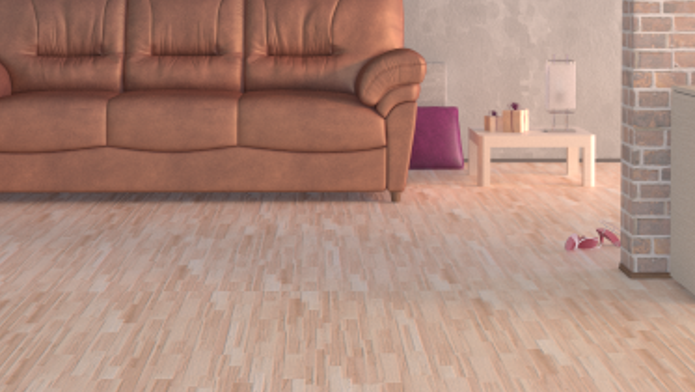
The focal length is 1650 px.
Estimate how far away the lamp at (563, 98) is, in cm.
795.3
